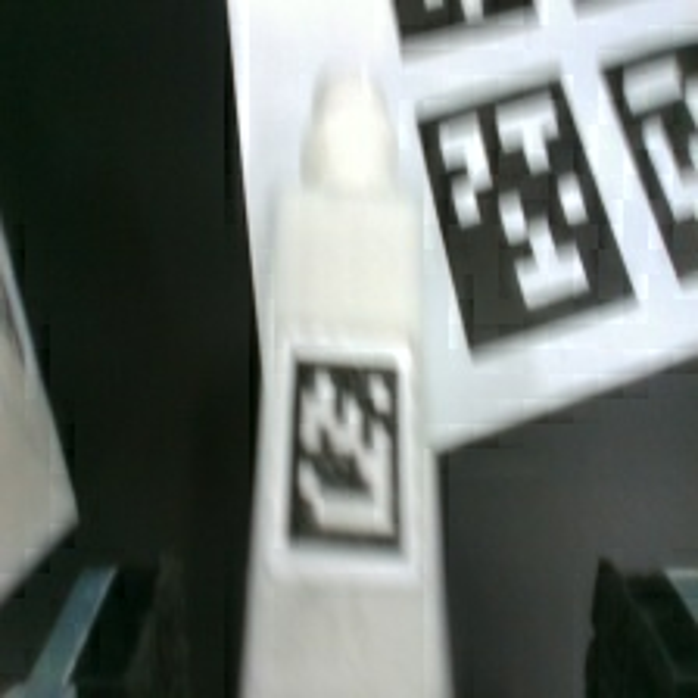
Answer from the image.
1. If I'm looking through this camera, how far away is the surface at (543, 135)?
about 150 mm
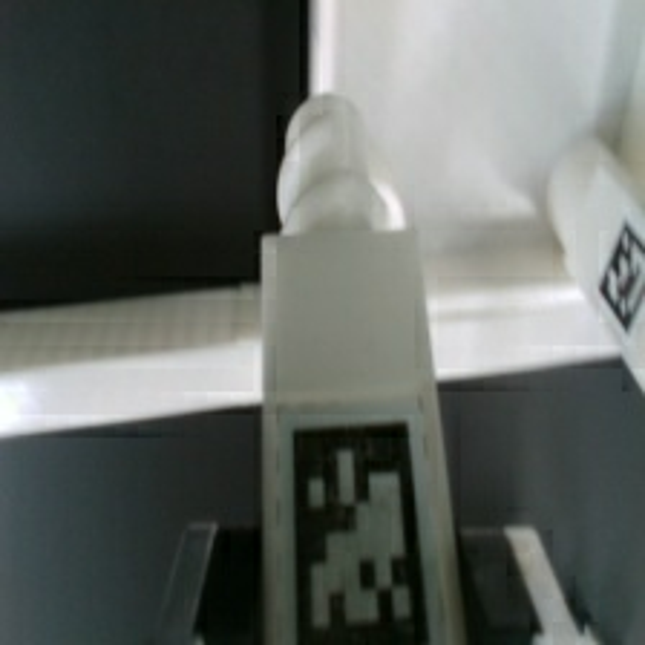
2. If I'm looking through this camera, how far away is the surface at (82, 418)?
about 212 mm
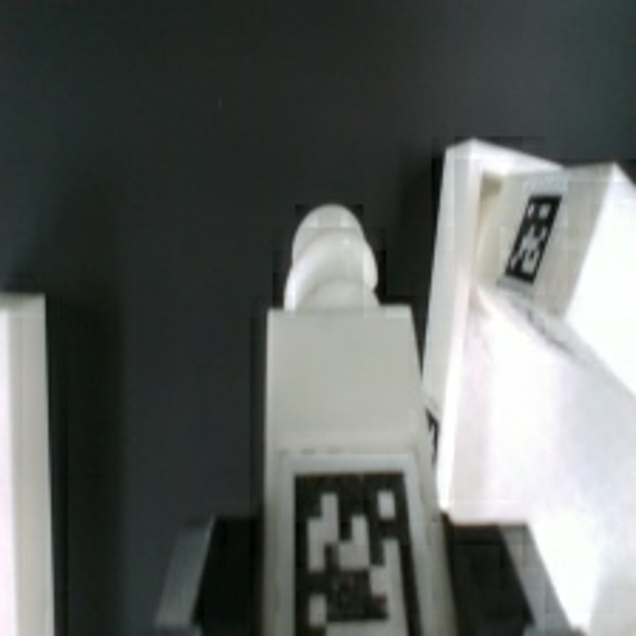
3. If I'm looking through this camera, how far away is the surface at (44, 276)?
about 208 mm
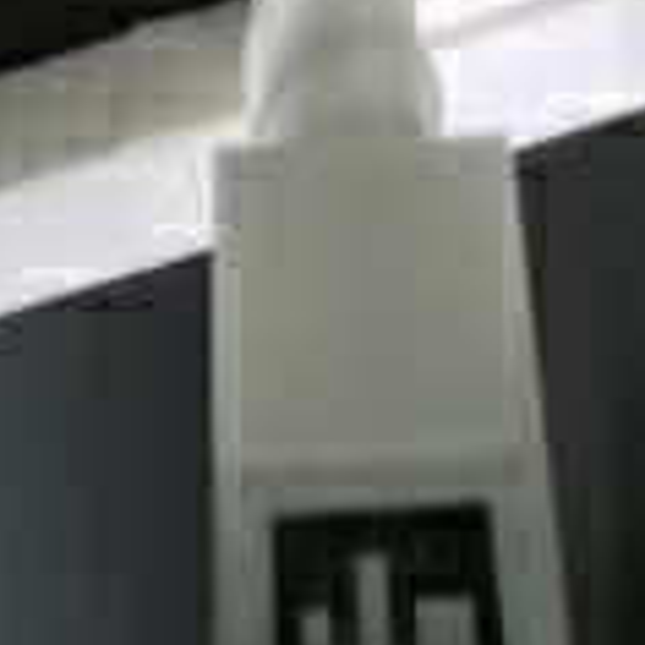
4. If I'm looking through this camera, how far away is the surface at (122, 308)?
about 257 mm
